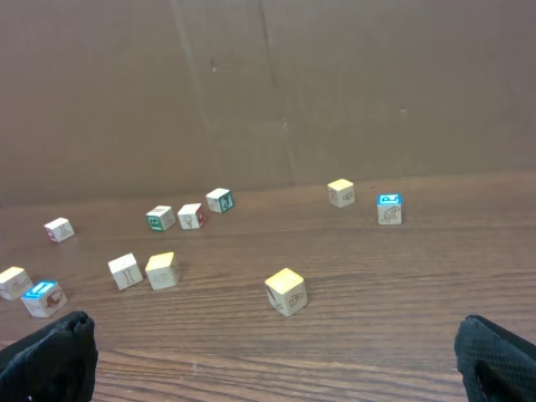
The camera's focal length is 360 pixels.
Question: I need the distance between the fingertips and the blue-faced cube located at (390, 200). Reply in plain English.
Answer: The straight-line distance between the gripper tips and the blue-faced cube located at (390, 200) is 0.397 m.

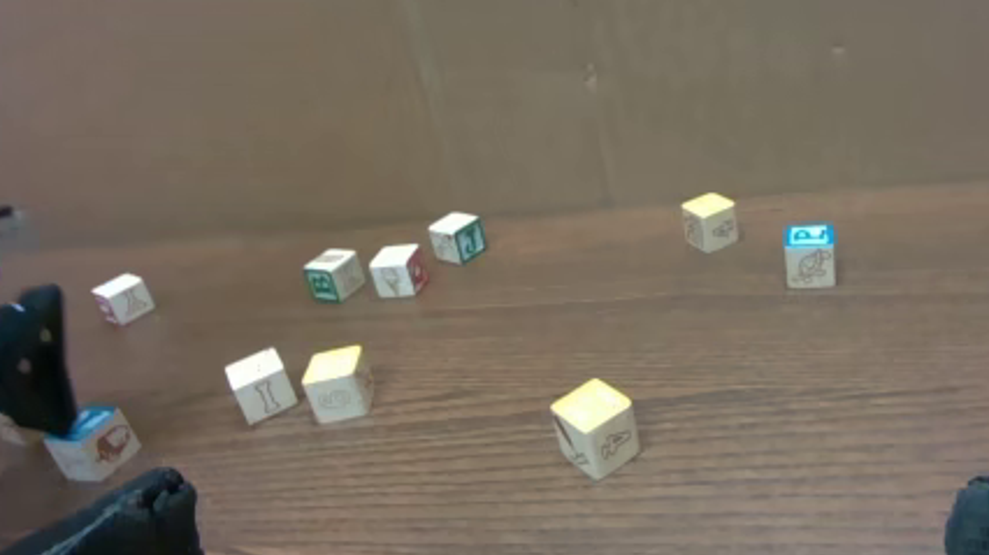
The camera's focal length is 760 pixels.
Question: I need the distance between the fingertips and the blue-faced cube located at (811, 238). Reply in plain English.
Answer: The straight-line distance between the gripper tips and the blue-faced cube located at (811, 238) is 0.400 m.

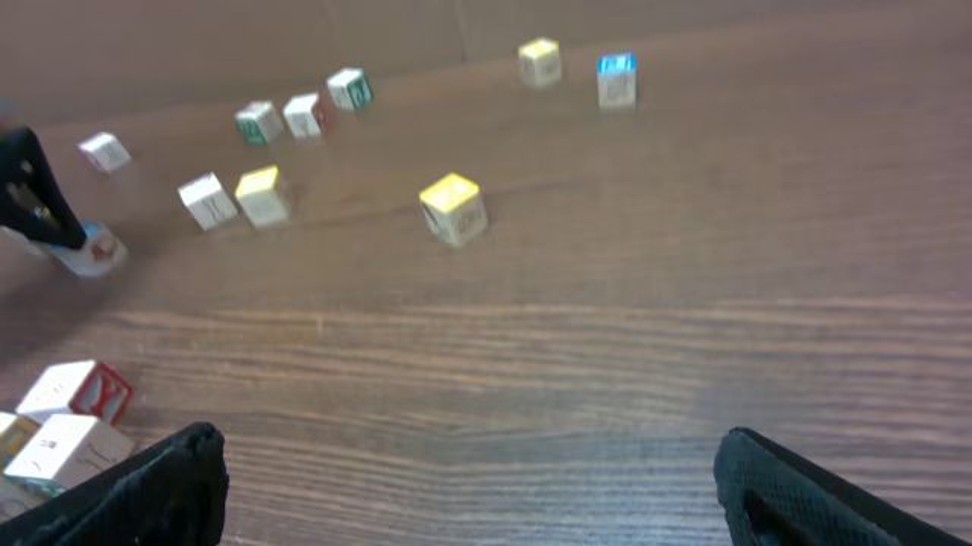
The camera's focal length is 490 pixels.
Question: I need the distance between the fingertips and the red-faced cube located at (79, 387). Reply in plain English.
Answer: The straight-line distance between the gripper tips and the red-faced cube located at (79, 387) is 0.265 m.

